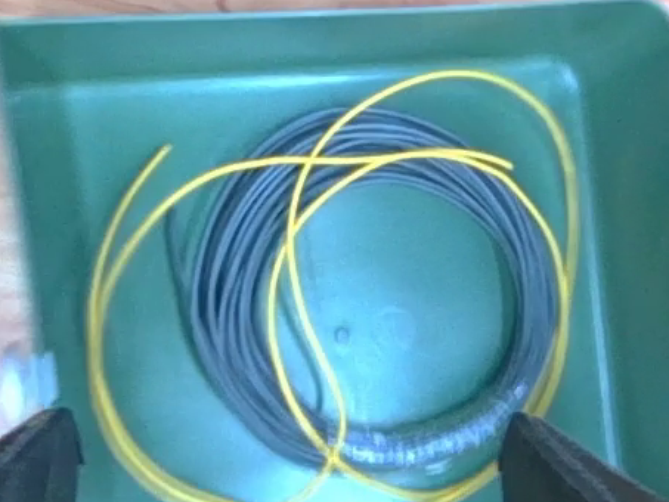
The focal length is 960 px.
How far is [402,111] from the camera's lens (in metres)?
0.325

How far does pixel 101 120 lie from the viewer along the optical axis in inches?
12.00

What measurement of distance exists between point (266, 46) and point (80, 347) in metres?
0.109

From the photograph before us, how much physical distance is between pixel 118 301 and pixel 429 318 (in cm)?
10.4

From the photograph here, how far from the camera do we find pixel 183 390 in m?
0.305

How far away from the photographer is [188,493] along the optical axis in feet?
0.990

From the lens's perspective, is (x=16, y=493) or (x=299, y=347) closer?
(x=16, y=493)

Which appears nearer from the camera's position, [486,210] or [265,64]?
[265,64]

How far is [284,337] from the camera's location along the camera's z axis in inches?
12.36

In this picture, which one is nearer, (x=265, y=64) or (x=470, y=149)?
(x=265, y=64)

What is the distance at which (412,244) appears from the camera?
328 millimetres

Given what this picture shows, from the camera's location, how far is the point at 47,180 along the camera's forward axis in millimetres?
295

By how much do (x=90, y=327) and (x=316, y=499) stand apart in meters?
0.093

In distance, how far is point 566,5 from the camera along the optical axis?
0.945 feet

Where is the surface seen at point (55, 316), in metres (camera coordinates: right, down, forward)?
(-0.086, 0.020, 0.289)

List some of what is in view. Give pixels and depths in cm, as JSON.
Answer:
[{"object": "tray", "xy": [623, 179], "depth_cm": 32.3}]

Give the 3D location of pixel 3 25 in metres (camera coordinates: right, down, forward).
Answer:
(-0.084, -0.057, 0.245)
